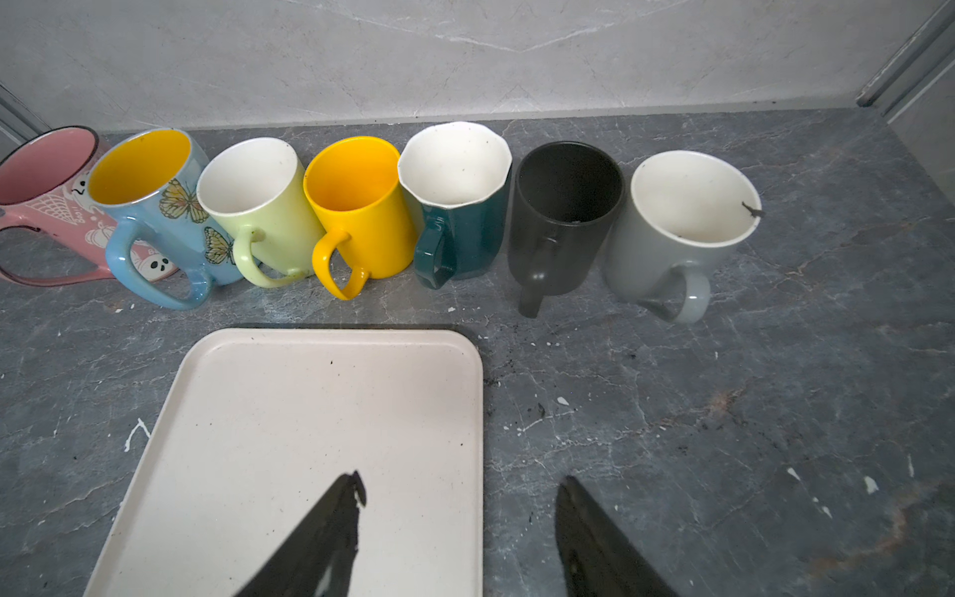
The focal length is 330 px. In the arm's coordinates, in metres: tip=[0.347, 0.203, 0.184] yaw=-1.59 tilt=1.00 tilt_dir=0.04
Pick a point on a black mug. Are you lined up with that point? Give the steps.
Black mug: pixel (568, 183)
Where the gripper would land if it went straight down: (473, 499)
Offset right in the image ~ 0.092 m
Offset up in the image ~ 0.224 m
Image right, in the arm's axes = (cos(yaw), sin(yaw)) = (cos(-1.59), sin(-1.59)) = (-0.019, -1.000)
Image up, in the arm's axes = (-sin(yaw), cos(yaw)) = (1.000, -0.019)
Move = offset right * image right + offset up * image up = 0.092 * (-0.019, -1.000) + 0.224 * (1.000, -0.019) = (0.222, -0.096) m
Target = tip + move = (0.347, 0.203) + (0.222, -0.096) = (0.569, 0.107) m
Length of the move = sqrt(0.222**2 + (-0.096)**2) = 0.242 m
Lined up (within 0.02 m)? 0.242 >= 0.02, so no
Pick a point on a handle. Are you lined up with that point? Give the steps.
Handle: pixel (336, 235)
Where the gripper would land if it went straight down: (473, 499)
Offset right in the image ~ -0.099 m
Offset up in the image ~ 0.167 m
Image right, in the arm's axes = (cos(yaw), sin(yaw)) = (cos(-1.59), sin(-1.59)) = (-0.019, -1.000)
Image up, in the arm's axes = (-sin(yaw), cos(yaw)) = (1.000, -0.019)
Move = offset right * image right + offset up * image up = -0.099 * (-0.019, -1.000) + 0.167 * (1.000, -0.019) = (0.169, 0.096) m
Target = tip + move = (0.347, 0.203) + (0.169, 0.096) = (0.516, 0.299) m
Length of the move = sqrt(0.169**2 + 0.096**2) = 0.194 m
Lined up (within 0.02 m)? 0.194 >= 0.02, so no
